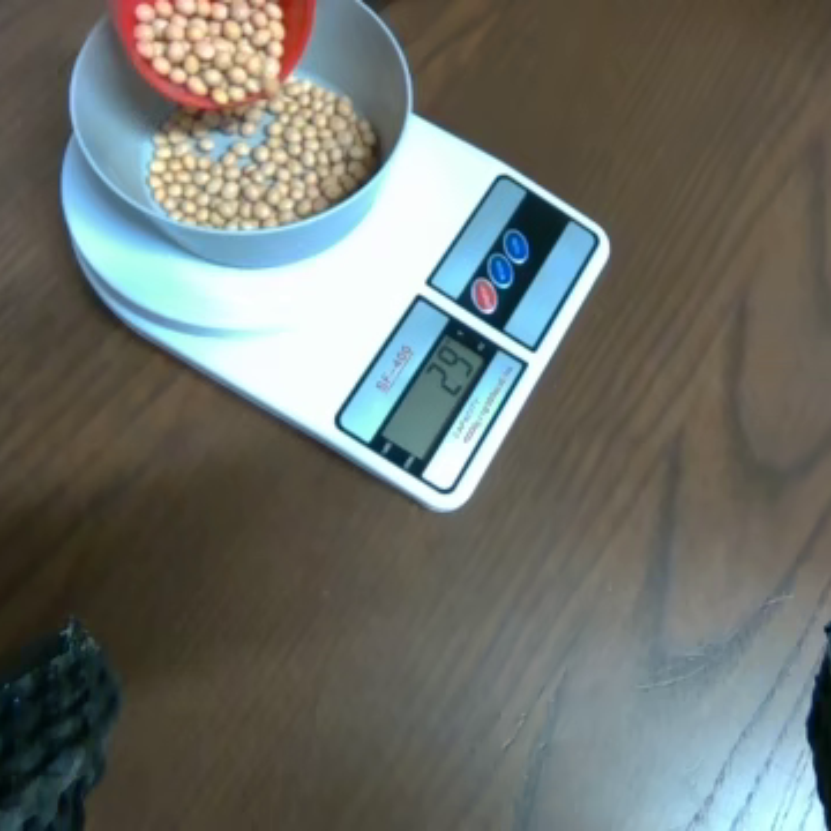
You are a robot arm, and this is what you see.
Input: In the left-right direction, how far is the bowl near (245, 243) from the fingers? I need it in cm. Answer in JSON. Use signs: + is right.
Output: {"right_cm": -8}
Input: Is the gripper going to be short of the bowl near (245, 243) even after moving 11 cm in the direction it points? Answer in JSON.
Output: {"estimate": true}
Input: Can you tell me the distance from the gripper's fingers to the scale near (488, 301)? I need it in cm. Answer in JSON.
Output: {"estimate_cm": 25}
